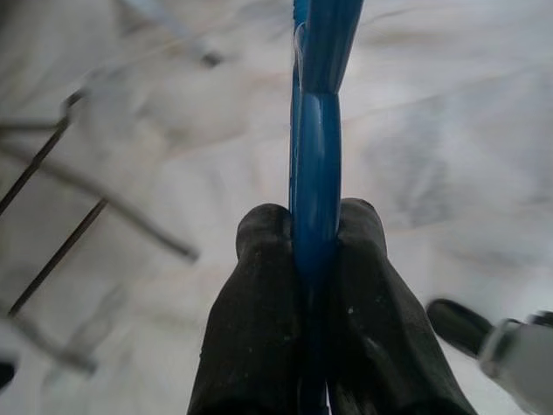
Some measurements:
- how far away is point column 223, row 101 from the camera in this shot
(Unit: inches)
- 31.8 in.
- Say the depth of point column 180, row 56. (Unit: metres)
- About 0.854 m.
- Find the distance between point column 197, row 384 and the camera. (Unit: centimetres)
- It's roughly 6.2 cm from the lens.
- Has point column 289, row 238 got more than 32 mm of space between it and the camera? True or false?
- True.
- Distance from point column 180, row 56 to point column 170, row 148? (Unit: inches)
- Close to 9.0 in.
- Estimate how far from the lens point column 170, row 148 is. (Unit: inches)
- It's 32.7 in away.
